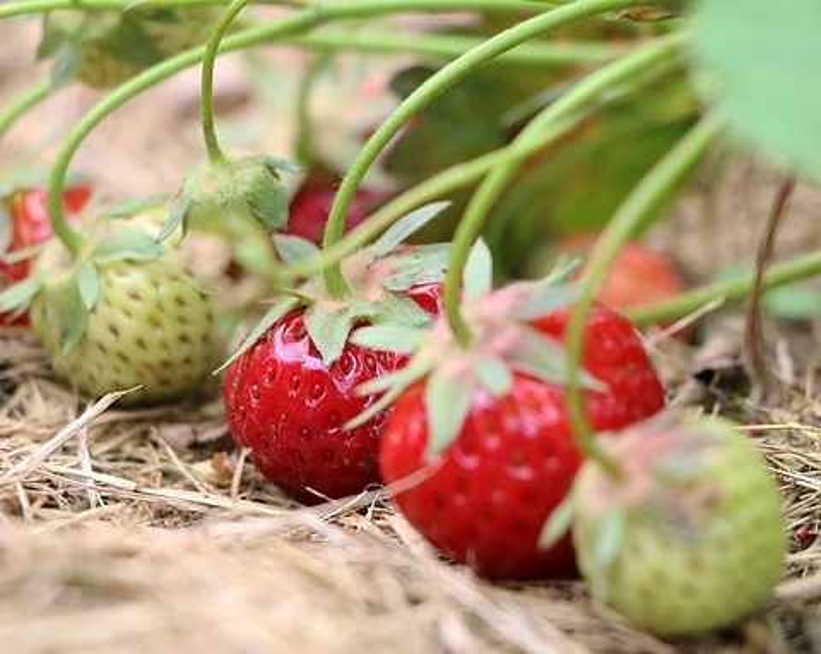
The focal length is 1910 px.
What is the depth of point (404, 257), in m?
0.260
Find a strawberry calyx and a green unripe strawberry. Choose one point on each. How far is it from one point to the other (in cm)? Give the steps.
Strawberry calyx: at (476, 356), depth ≈ 21.4 cm
Green unripe strawberry: at (679, 526), depth ≈ 19.7 cm
Offset across the image ≈ 2.7 cm
Depth offset = 21.4 - 19.7 = 1.7 cm
Total distance = √(offset across the image² + depth offset²) = √(2.7² + 1.7²) = 3.2 cm
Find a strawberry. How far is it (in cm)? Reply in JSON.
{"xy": [503, 425], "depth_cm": 21.5}
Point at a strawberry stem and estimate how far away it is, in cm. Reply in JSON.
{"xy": [609, 254], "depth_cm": 19.5}
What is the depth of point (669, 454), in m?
0.200
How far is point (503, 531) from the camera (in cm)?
21.7
